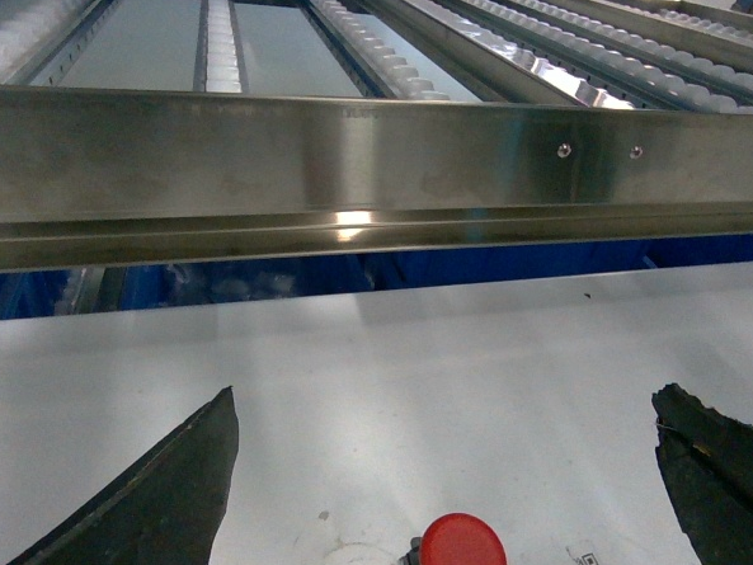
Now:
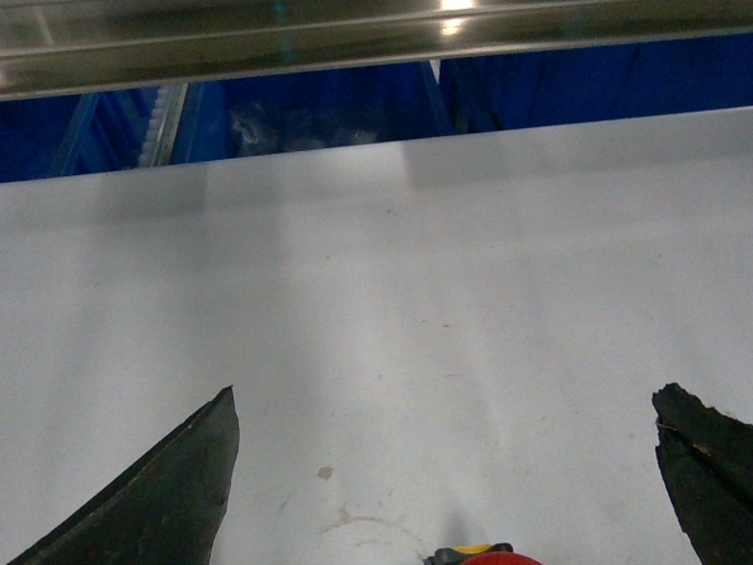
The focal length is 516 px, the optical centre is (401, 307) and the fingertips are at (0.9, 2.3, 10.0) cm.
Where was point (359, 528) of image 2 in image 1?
[351, 550]
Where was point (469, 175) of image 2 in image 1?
[401, 316]
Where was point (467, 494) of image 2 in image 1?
[419, 523]
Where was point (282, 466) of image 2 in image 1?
[293, 513]
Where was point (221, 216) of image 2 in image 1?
[229, 342]
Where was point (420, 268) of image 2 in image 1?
[375, 378]
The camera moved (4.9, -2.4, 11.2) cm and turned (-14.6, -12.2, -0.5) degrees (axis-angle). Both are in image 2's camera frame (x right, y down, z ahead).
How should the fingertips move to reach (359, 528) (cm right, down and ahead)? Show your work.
In image 1: (351, 550)
Lens distortion: small
Corrected for the turn = (351, 550) rotated by (14.6, 12.2, 0.5) degrees = (460, 404)
Shift in y = 404 − 528 = -124 px
Pixels from centre = 404 − 307 = 97 px
Depth = (focal length × move down − pixels from centre × move ahead) ÷ shift = (516 × (-2.4) − 97 × 11.2) ÷ (-124) = (-1238.4 − 1086.4) ÷ (-124) = -2324.8 ÷ (-124) = 18.7 cm
Right of the camera = (x − centre x) × depth ÷ focal length = (359 − 401) × 18.7 ÷ 516 = -1.5 cm
Down from the camera = (y − centre y) × depth ÷ focal length = (528 − 307) × 18.7 ÷ 516 = 8.0 cm
Offset = (right, down, depth) − fingertips = (-1.5, 8.0, 18.7) − (0.9, 2.3, 10.0) = (-2.4, 5.7, 8.7) cm
Between the fingers? no
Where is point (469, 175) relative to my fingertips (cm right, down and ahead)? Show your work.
In image 1: (401, 316)
Lens distortion: small
Corrected for the turn = (401, 316) rotated by (14.6, 12.2, 0.5) degrees = (515, 181)
Shift in x = 515 − 469 = 46 px
Pixels from centre = 515 − 401 = 114 px
Depth = (focal length × move right − pixels from centre × move ahead) ÷ shift = (516 × 4.9 − 114 × 11.2) ÷ 46 = (2528.4 − 1276.8) ÷ 46 = 1251.6 ÷ 46 = 27.2 cm
Right of the camera = (x − centre x) × depth ÷ focal length = (469 − 401) × 27.2 ÷ 516 = 3.6 cm
Down from the camera = (y − centre y) × depth ÷ focal length = (175 − 307) × 27.2 ÷ 516 = -7.0 cm
Offset = (right, down, depth) − fingertips = (3.6, -7.0, 27.2) − (0.9, 2.3, 10.0) = (2.7, -9.3, 17.2) cm
Between the fingers? no
